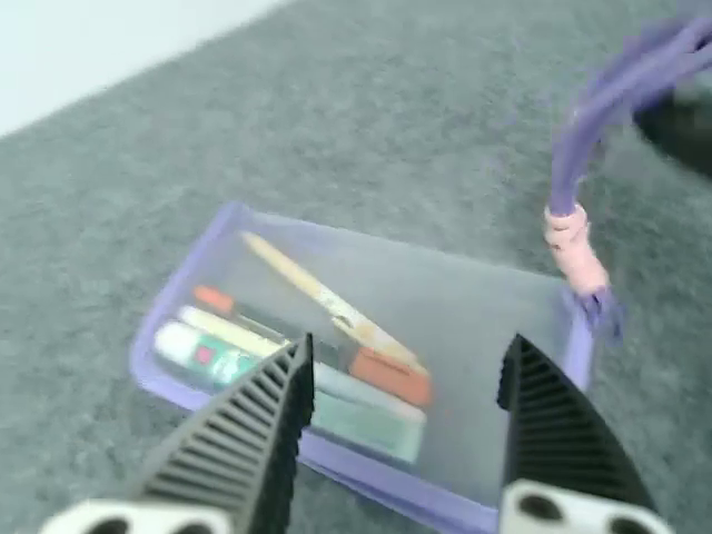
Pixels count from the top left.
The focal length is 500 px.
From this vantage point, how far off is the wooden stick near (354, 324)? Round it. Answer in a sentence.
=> The wooden stick near (354, 324) appears at a camera distance of 28 centimetres.
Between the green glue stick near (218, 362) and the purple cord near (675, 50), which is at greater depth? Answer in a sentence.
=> Of the green glue stick near (218, 362) and the purple cord near (675, 50), the camera is farther from the green glue stick.
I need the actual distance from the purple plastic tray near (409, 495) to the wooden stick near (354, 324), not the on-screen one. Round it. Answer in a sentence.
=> The wooden stick near (354, 324) lies at a distance from the purple plastic tray near (409, 495) of about 9 centimetres.
